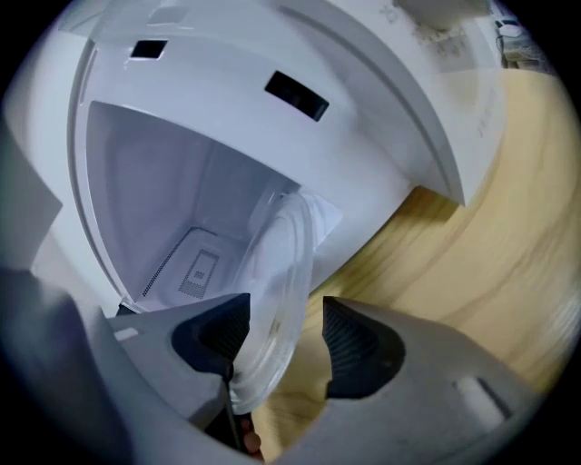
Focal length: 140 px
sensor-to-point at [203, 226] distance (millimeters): 359
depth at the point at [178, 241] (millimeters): 278
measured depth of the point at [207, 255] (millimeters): 327
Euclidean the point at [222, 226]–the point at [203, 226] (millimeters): 57
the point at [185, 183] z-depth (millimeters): 256
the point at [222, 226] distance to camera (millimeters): 371
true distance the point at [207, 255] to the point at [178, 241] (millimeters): 82
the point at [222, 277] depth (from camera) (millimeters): 310
